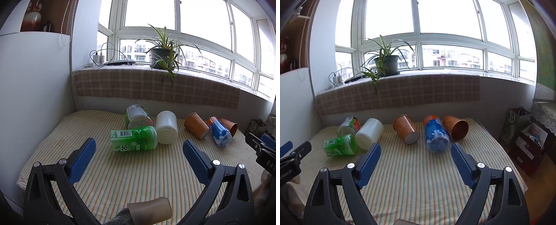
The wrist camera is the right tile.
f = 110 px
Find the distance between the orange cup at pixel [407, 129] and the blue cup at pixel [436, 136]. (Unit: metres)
~0.10 m
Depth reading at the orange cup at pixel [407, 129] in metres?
~0.32 m
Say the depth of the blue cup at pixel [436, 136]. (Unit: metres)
~0.27 m
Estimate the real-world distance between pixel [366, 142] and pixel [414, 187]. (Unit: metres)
~0.19 m
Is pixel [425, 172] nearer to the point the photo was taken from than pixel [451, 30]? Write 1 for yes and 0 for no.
1
